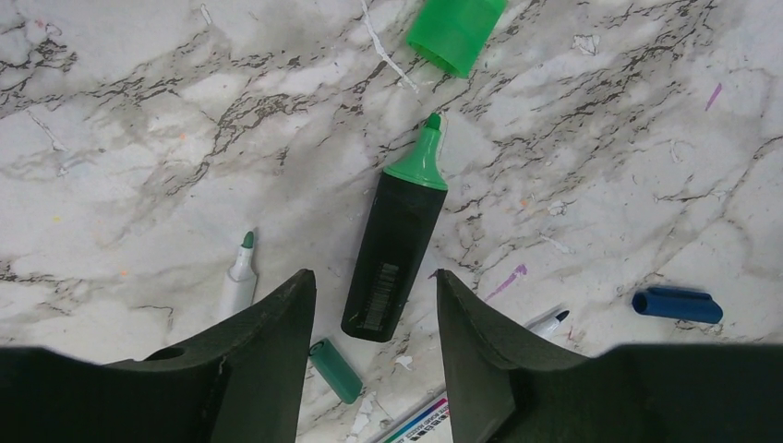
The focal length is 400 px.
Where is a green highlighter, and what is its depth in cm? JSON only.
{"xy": [412, 189], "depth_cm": 15.3}
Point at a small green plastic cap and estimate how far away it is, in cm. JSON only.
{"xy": [452, 28], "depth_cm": 14.1}
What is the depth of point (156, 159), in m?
0.155
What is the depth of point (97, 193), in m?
0.156
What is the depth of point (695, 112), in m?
0.175
